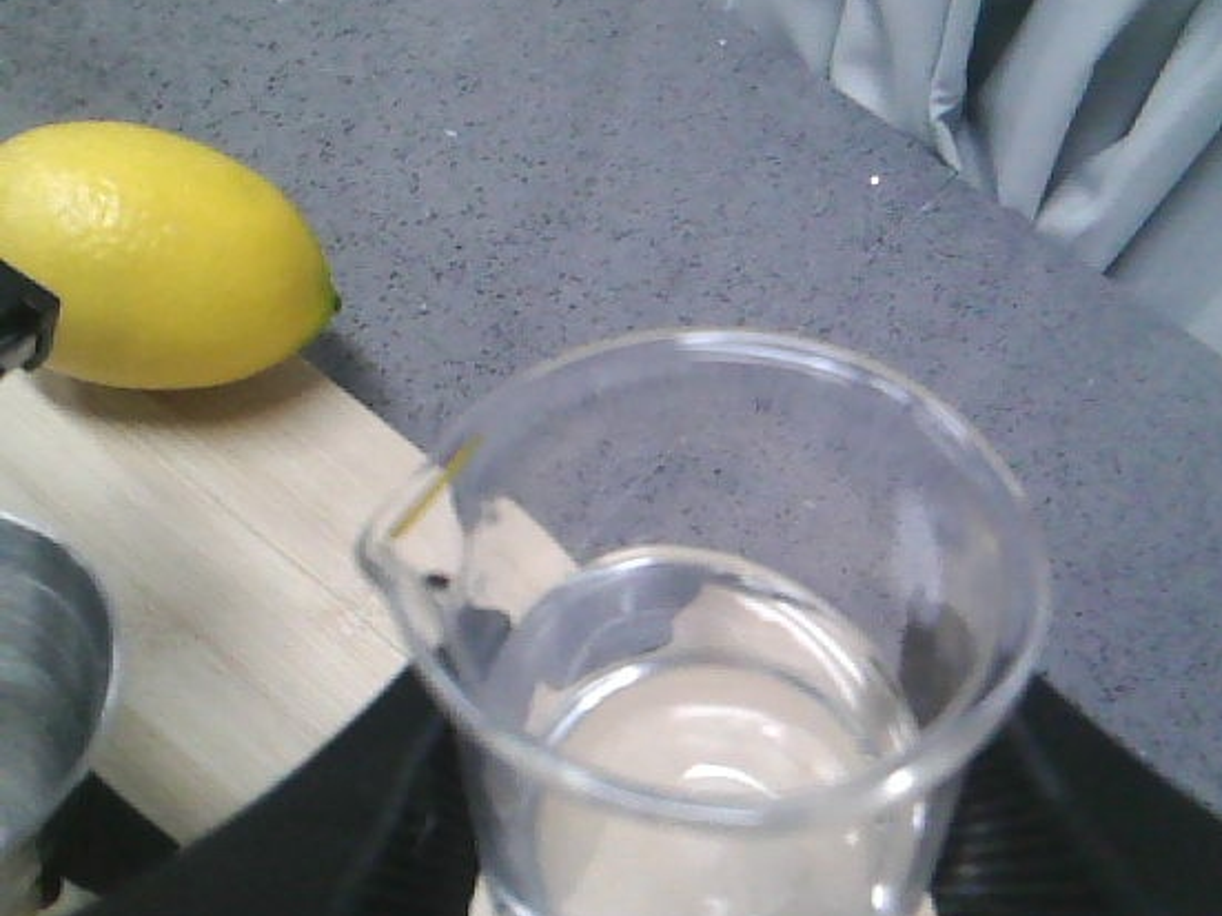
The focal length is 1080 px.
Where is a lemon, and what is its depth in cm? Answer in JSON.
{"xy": [185, 269], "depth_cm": 25.1}
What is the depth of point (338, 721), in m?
0.253
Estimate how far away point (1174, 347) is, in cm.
50.1
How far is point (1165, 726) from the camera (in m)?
0.359
